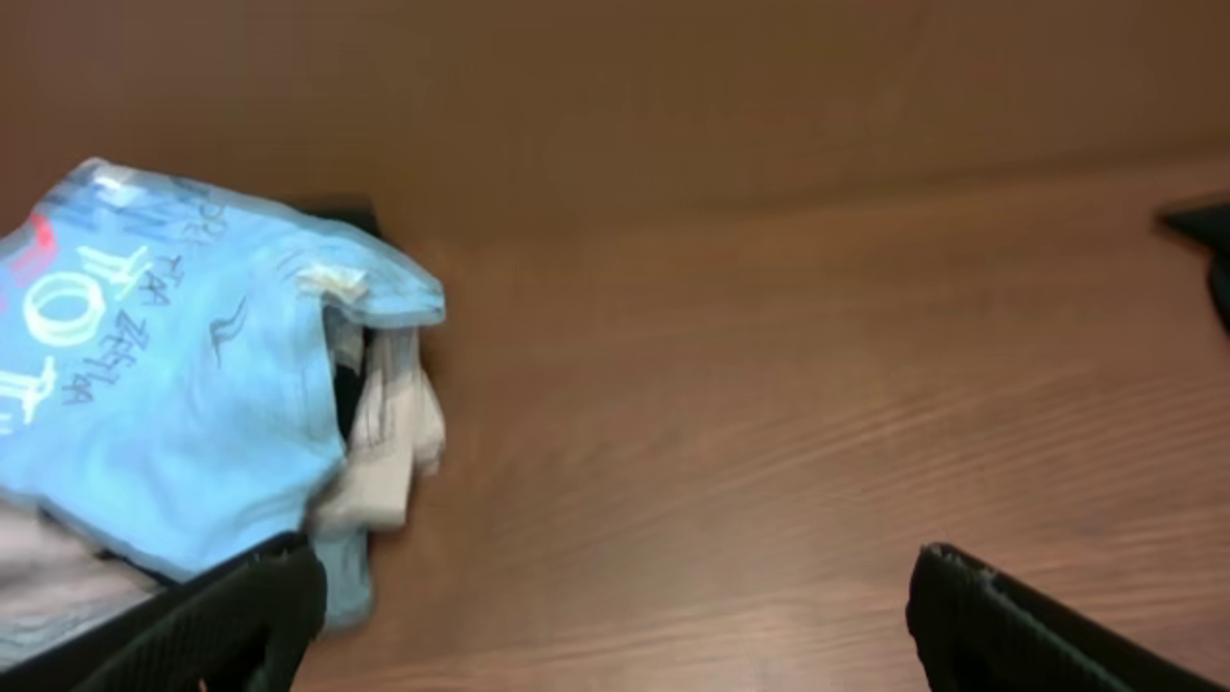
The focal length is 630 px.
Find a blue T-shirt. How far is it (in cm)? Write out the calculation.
Location: (173, 277)
Opposite edges: (96, 536), (259, 201)
Apparent size = sqrt((259 - 96)**2 + (536 - 201)**2) = 373 px
Actual size ~ 22.2 cm
Depth = focal length * actual size / apparent size = 630 * 22.2 / 373 = 37.5 cm
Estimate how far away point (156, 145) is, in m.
0.46
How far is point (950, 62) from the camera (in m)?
0.54
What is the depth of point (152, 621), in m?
0.07
